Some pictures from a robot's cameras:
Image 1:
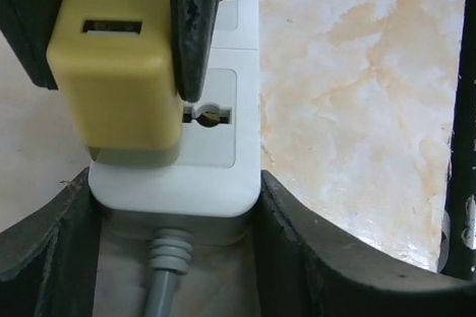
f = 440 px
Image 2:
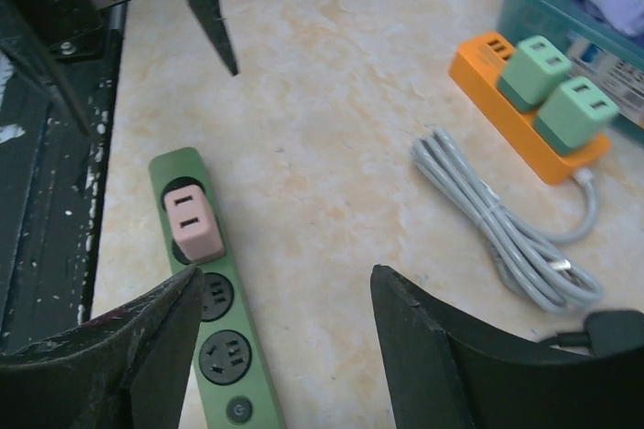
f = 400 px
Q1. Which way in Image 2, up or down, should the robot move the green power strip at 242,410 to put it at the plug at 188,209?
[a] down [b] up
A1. [b]

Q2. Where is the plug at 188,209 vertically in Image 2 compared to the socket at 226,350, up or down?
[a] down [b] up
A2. [b]

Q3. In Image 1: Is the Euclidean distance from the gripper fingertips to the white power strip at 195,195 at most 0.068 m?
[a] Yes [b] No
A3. [a]

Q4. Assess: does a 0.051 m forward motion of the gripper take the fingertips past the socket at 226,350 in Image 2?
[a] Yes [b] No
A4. [a]

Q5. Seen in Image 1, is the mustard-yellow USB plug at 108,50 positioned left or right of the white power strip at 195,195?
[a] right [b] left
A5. [b]

